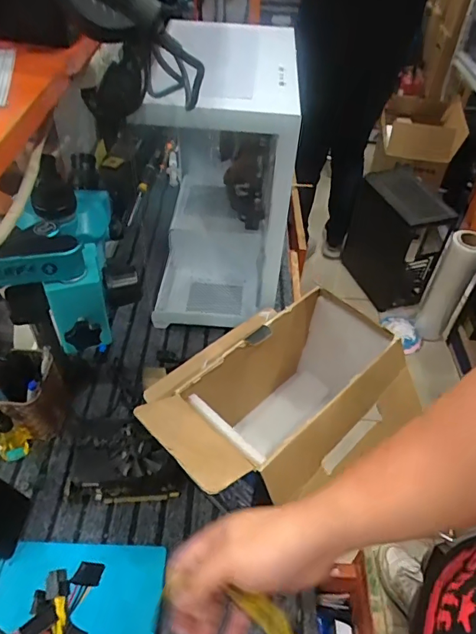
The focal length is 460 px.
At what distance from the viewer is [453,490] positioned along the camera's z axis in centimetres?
34.2

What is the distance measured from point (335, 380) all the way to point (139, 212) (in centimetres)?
63.2

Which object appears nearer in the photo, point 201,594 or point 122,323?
point 201,594

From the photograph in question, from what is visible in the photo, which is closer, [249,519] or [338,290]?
[249,519]

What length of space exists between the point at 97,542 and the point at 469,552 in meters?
0.440

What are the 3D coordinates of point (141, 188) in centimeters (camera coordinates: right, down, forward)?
(-23.7, -31.5, 113.7)

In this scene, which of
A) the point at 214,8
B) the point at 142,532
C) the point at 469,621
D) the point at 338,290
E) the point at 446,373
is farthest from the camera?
the point at 338,290

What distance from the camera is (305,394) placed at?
28.61 inches

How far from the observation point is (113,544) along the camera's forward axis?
59.6 centimetres

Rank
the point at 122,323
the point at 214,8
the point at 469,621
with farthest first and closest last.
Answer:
the point at 214,8
the point at 122,323
the point at 469,621

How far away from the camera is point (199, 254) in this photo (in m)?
0.900

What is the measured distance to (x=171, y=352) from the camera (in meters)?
0.804

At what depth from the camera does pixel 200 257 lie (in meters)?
0.904

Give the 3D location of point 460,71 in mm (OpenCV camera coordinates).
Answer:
(988, -1090, 2052)

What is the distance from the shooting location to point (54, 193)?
552mm

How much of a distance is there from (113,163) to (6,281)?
27.56 inches

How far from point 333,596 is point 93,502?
1.173 feet

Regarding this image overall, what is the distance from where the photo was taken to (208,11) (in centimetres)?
174.2

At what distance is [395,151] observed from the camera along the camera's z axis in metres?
2.072

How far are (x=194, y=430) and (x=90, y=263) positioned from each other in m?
0.213

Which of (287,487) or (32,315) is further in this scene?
(32,315)

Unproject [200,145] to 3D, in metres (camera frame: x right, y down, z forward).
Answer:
(-0.076, -0.346, 0.934)

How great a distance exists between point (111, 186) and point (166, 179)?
172mm
